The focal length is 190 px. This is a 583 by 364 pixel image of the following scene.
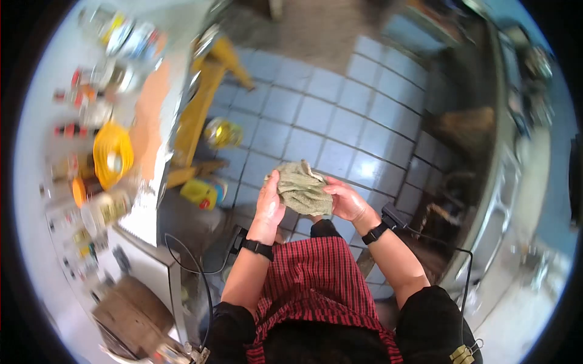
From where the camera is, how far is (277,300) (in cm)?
50.7

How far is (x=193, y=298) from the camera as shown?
877 millimetres

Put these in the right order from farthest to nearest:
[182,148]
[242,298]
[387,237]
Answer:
[182,148], [387,237], [242,298]

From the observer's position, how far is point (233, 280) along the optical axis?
1.128ft

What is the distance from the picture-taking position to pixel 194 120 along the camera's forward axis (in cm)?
54.7

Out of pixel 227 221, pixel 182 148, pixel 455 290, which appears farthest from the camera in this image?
pixel 227 221

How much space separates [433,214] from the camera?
1.283 meters

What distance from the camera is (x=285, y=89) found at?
106.7 cm

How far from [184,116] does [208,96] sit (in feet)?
0.373

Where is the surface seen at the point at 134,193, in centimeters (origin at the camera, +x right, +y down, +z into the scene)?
(-50.3, 3.4, 40.3)

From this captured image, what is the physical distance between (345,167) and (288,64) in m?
0.768

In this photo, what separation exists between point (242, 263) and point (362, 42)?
4.673 feet

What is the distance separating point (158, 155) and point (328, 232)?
75.2 centimetres

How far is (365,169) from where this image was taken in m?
1.187

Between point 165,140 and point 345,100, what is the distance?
1035 mm

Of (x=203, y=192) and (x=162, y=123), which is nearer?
(x=162, y=123)

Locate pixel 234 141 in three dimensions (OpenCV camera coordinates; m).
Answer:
(-0.372, -0.237, 1.028)

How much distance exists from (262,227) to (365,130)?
98.2cm

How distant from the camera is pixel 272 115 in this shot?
110.1 cm

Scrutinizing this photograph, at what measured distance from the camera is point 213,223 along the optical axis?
94.9cm

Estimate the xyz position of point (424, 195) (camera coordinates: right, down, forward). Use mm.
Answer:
(1009, 110, 1247)

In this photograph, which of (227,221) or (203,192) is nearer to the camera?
(203,192)

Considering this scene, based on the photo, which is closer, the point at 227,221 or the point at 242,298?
the point at 242,298
